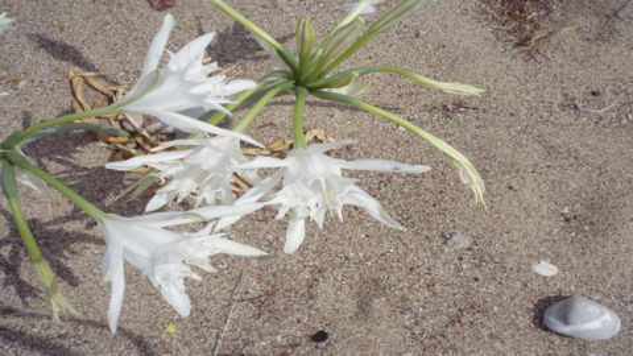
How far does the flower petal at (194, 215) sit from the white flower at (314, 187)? 7.0cm
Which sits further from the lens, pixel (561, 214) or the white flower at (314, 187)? Pixel (561, 214)
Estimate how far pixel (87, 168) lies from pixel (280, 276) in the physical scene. 16.2cm
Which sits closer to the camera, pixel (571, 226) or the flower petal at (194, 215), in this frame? The flower petal at (194, 215)
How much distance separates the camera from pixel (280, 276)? 33.3cm
